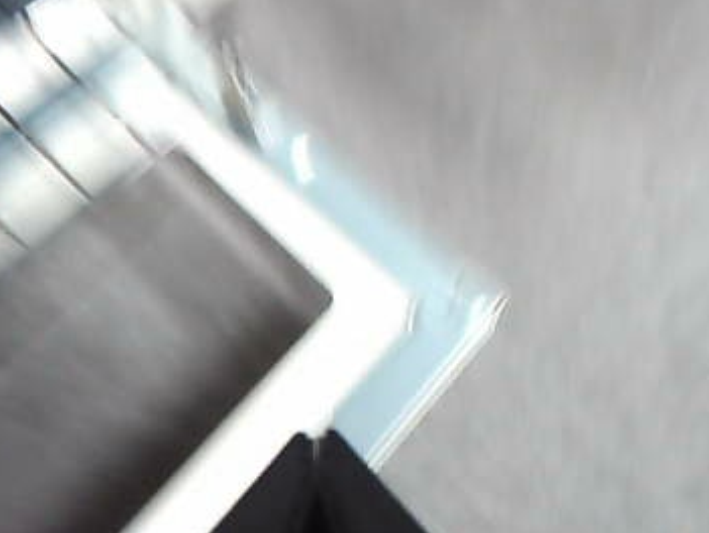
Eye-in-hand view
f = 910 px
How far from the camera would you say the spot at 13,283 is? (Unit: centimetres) Maybe 31.6 centimetres.
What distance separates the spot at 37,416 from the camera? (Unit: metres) About 0.305 metres.
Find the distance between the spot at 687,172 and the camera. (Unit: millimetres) Roughly 420 millimetres.
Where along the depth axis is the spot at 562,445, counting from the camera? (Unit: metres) The spot at 562,445 sits about 0.357 metres away.
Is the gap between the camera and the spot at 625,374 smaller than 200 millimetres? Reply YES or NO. NO
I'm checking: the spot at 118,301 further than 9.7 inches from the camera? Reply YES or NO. YES
